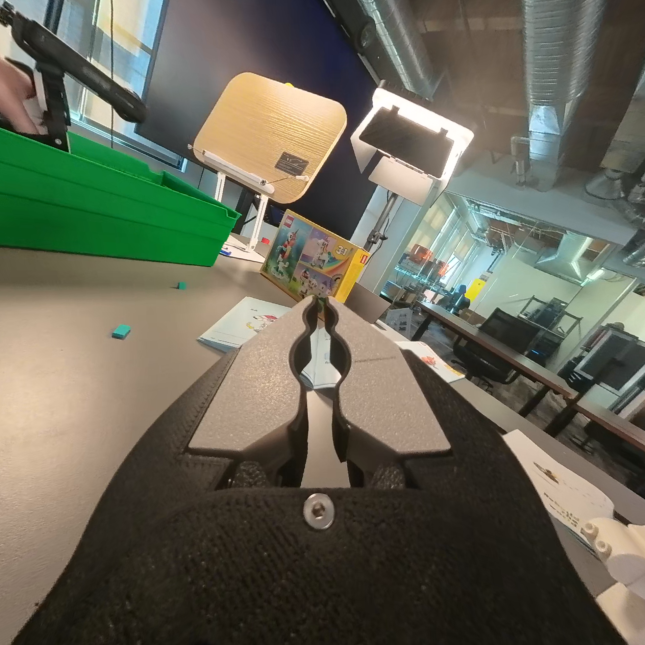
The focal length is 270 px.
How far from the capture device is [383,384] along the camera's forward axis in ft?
0.269

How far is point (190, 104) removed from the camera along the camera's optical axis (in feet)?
4.076

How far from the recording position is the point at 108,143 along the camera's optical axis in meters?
2.167

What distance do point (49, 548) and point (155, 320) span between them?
191 millimetres

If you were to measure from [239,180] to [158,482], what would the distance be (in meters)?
0.679

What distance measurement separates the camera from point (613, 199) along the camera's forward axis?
350.6cm

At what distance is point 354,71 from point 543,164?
3.193 meters

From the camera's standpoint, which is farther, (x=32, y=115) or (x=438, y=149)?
(x=438, y=149)

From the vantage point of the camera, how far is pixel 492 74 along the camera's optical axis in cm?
303.7

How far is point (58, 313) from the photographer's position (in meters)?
0.214

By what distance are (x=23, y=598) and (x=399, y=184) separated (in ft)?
2.945

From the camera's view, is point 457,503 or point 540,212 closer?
point 457,503

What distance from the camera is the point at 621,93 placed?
2.648 m

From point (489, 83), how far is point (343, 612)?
465.0cm

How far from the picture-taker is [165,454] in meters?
0.063

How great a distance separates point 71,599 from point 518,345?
3.400m

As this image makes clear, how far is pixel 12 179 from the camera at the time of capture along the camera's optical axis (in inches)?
8.81

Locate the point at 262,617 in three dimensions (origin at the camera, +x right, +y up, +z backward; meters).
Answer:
(-0.009, -0.042, -0.039)

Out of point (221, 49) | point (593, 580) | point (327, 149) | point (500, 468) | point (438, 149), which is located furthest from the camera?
point (221, 49)

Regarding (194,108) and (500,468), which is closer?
(500,468)

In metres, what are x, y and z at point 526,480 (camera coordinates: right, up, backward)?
(0.044, -0.034, -0.059)

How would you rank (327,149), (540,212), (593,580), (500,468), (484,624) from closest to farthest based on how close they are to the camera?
(484,624) < (500,468) < (593,580) < (327,149) < (540,212)

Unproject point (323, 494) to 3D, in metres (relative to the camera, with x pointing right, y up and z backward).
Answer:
(0.000, -0.033, -0.052)
